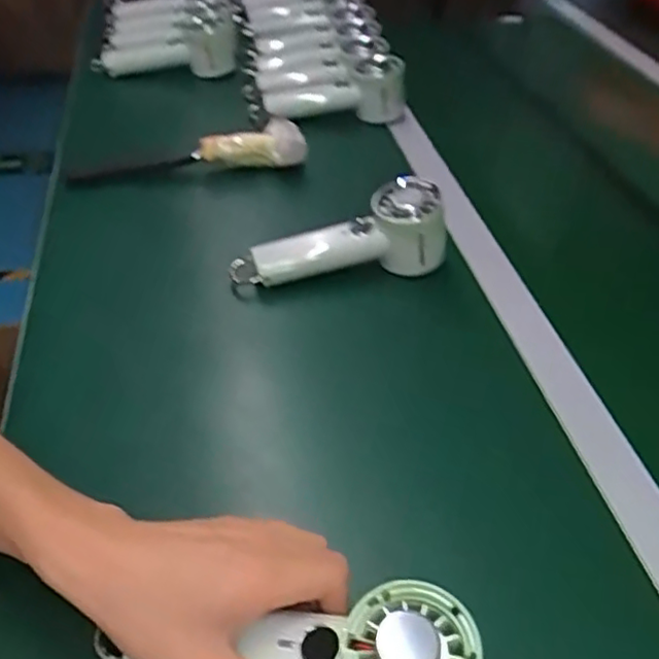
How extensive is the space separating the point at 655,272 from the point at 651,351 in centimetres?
20.5

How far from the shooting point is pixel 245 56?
98.8 centimetres

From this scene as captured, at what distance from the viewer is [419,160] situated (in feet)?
2.725

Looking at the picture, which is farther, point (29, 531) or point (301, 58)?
point (301, 58)

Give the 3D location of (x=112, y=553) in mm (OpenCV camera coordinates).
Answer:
(-107, 111, 323)

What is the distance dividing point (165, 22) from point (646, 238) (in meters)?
0.956

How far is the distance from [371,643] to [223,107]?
0.841 metres

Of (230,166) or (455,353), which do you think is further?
(230,166)

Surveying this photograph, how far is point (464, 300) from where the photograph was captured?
22.92 inches

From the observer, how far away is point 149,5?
1095 mm

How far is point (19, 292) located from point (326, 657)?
169.6 centimetres

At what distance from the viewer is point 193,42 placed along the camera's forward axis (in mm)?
943

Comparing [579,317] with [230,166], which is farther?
[579,317]

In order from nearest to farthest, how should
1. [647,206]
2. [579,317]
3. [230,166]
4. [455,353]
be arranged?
[455,353] < [230,166] < [647,206] < [579,317]

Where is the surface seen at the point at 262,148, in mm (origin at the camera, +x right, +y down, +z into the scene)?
(-77, -207, 748)

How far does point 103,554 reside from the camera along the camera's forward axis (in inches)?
12.66

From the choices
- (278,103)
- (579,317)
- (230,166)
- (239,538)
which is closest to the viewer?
(239,538)

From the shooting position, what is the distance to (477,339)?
553 mm

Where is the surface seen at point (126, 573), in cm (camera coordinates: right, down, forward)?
(-9.8, 11.8, 31.5)

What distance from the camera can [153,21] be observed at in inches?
40.44

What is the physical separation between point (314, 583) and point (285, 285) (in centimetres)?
30.8

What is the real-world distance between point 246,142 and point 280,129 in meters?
0.044

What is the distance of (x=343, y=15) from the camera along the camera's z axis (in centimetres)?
105.0
